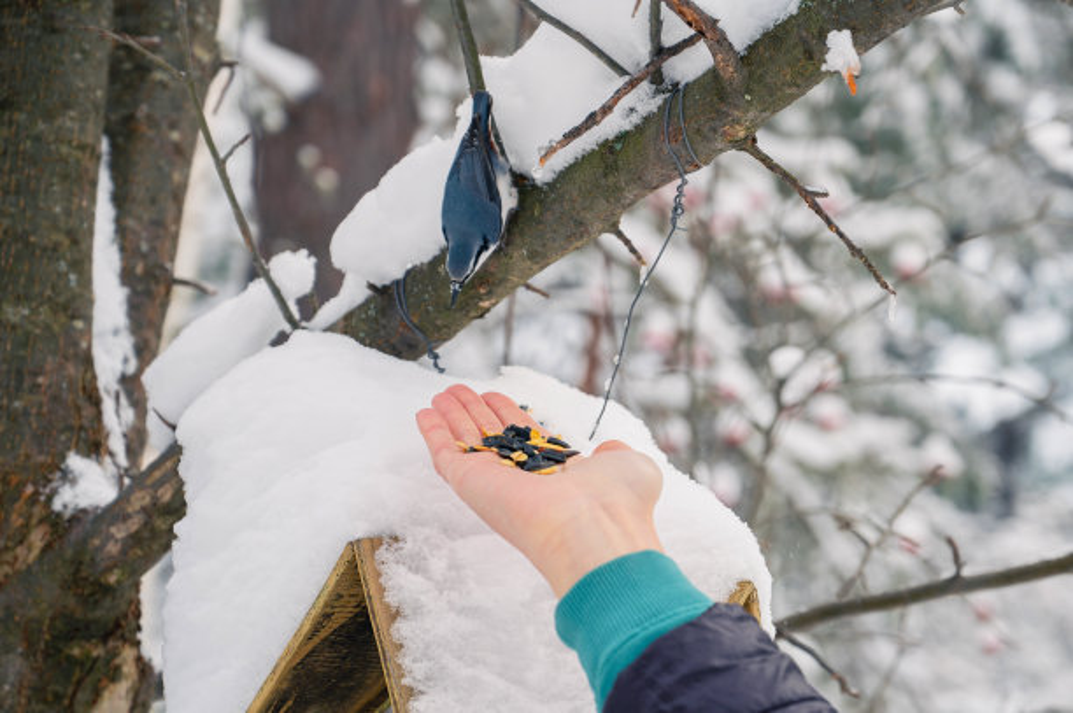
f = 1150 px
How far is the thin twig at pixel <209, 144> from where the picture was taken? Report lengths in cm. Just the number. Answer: 77.5
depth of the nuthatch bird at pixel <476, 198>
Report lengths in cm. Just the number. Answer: 68.7
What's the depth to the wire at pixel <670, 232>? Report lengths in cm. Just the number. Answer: 62.4
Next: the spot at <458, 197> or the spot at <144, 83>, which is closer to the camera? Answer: spot at <458, 197>
